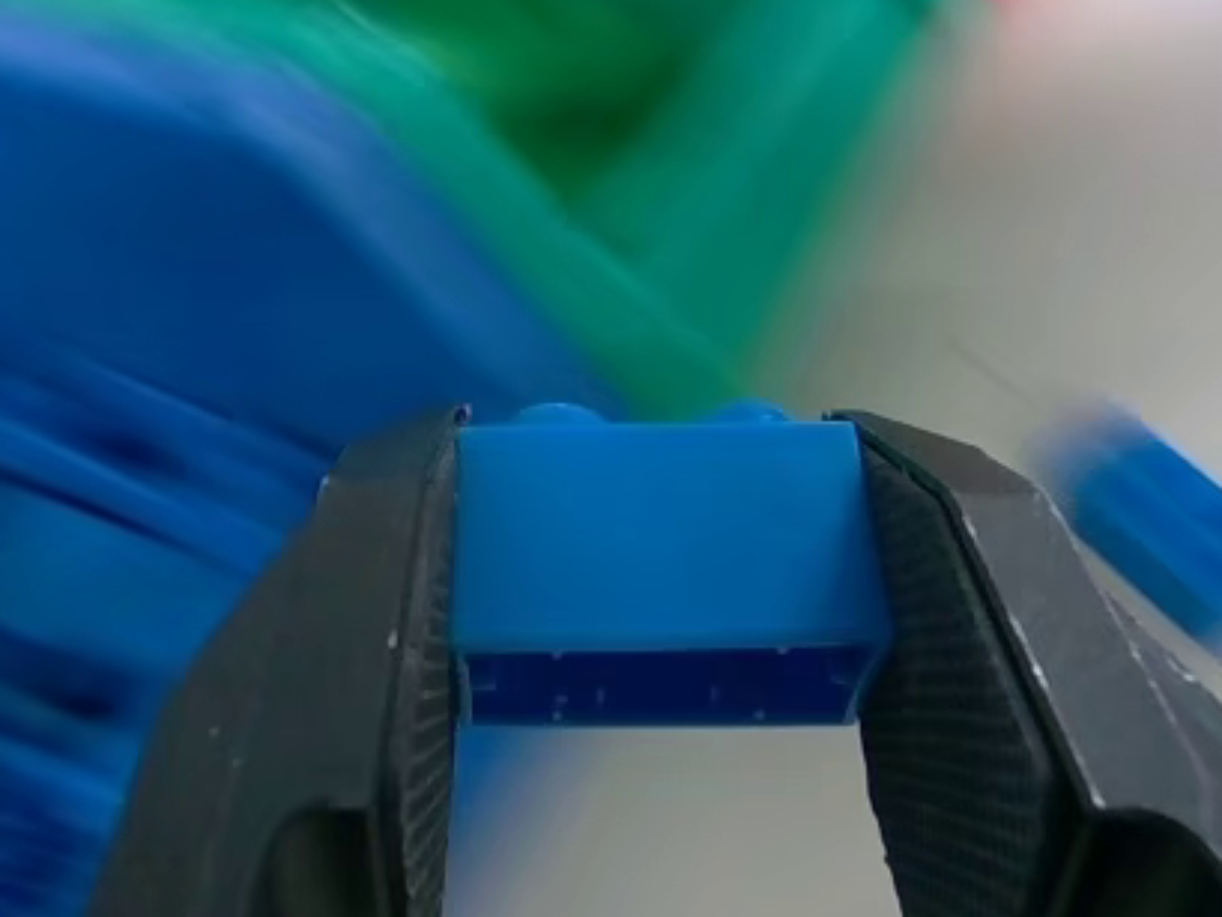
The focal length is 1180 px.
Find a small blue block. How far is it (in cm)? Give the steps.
Location: (658, 574)
Endpoints: (670, 425), (670, 724)
Size in the image = 724 - 425 = 299 px
Physical size ≈ 2.3 cm
Depth = focal length * physical size / size in the image = 1180 * 2.3 / 299 = 9.1 cm
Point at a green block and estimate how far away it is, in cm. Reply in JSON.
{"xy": [637, 31], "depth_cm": 23.2}
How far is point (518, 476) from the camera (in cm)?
9.1
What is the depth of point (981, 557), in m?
0.072
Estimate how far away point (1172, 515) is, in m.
0.160
